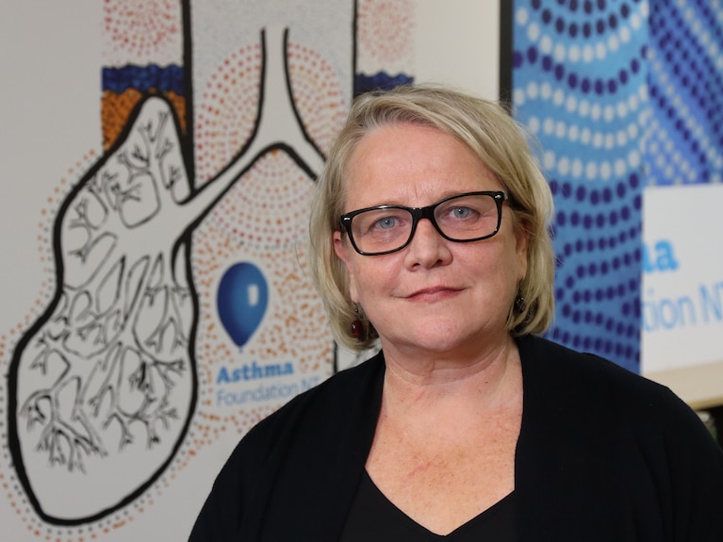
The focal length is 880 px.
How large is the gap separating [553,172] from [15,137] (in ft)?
6.15

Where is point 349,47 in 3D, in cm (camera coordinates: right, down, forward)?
(-3, -64, 251)

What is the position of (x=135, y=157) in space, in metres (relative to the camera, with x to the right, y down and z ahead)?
(-0.56, -0.28, 2.18)

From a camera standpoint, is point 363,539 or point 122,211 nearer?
point 363,539

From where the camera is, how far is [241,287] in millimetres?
2383

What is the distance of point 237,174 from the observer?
2.35 meters

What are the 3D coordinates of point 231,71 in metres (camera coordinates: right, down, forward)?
(-0.34, -0.52, 2.31)

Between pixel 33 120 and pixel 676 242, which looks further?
pixel 676 242

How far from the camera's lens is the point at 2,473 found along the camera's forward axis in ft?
6.65

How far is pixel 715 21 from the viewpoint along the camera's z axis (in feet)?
13.5

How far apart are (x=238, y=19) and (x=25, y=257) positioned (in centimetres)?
83

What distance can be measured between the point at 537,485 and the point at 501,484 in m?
0.06

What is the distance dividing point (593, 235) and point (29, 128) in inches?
82.1

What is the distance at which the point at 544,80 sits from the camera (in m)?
3.08

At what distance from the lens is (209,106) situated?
2283mm

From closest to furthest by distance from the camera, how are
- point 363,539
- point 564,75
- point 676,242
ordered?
point 363,539 < point 564,75 < point 676,242

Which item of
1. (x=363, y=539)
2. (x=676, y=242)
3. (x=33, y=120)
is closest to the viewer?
(x=363, y=539)

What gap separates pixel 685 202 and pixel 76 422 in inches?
113

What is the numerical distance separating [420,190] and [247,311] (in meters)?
1.09

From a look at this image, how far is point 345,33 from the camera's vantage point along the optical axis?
2504 mm

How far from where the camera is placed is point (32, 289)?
2.04 meters

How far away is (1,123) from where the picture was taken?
6.48 feet

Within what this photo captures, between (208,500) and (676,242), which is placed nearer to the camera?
(208,500)
